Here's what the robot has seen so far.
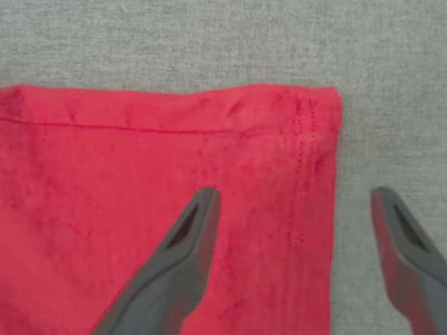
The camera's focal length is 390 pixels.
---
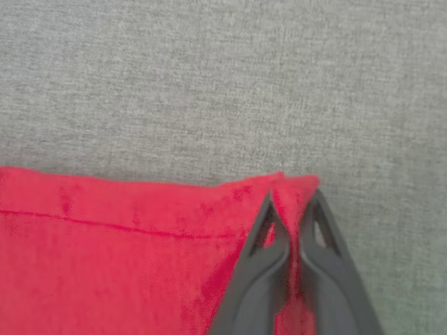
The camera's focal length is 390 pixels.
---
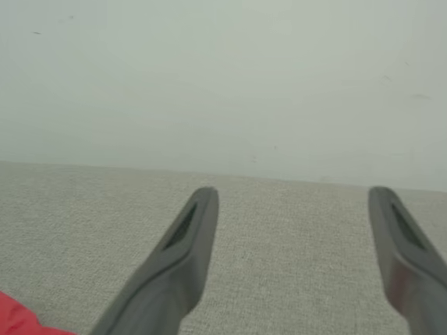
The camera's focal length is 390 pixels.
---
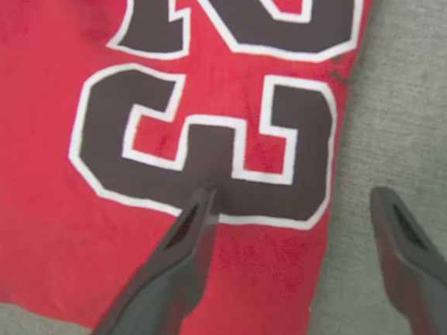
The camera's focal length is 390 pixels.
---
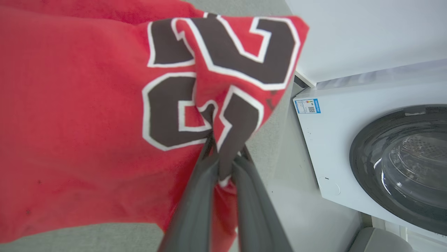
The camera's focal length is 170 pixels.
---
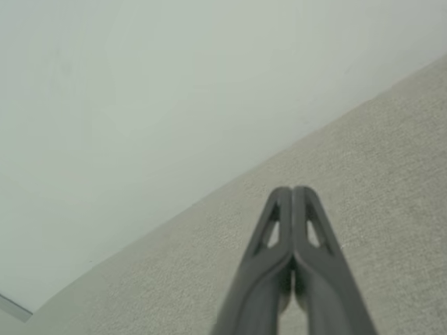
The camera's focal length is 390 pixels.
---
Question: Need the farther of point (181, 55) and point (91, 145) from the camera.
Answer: point (91, 145)

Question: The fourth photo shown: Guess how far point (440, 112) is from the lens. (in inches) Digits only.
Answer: 4.7

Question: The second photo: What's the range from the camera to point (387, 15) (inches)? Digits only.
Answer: 5.4

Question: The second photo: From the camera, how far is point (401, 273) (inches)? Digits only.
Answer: 4.6

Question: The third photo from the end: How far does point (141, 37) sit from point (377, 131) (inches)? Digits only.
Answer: 3.4

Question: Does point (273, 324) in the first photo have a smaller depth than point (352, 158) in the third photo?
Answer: yep

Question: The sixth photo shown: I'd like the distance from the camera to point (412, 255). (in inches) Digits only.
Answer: 8.2

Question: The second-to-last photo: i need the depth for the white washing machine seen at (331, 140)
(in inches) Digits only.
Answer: 26.4

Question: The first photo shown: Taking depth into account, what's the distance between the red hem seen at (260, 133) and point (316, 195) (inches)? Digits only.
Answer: 1.3

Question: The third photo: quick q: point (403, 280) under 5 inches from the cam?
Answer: yep

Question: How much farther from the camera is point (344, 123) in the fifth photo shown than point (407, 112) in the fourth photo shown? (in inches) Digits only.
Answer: 19.6

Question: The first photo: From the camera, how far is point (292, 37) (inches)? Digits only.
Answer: 6.3

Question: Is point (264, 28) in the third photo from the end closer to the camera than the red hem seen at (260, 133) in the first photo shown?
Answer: yep

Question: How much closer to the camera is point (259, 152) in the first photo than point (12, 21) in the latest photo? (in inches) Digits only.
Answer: 19.9

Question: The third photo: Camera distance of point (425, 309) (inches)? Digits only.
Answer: 2.7

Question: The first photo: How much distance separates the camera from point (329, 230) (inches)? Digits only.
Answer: 6.0

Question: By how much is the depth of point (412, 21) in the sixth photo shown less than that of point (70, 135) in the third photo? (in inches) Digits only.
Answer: 10.3

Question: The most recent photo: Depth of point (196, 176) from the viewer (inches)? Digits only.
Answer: 29.8

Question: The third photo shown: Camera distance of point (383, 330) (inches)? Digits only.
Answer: 9.5

